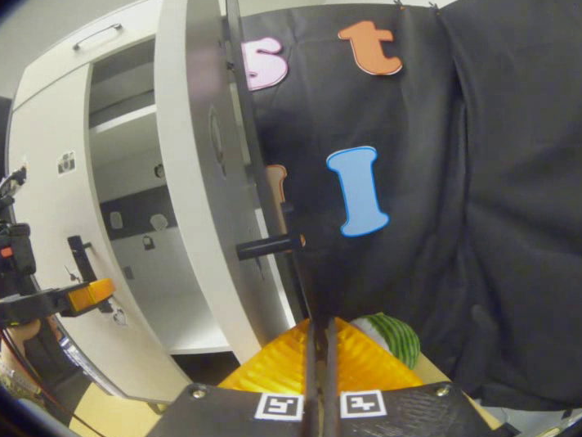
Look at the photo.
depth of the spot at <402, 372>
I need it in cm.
The depth is 7.7 centimeters.
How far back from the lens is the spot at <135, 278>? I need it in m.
It's 0.569 meters away.
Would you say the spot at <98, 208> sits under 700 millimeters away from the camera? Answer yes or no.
Yes
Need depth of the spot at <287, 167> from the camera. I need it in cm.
The depth is 75.8 centimeters.
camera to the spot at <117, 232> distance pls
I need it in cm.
Roughly 54.1 centimeters from the viewpoint.
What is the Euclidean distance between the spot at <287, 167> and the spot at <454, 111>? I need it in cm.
Approximately 59.3 centimeters.
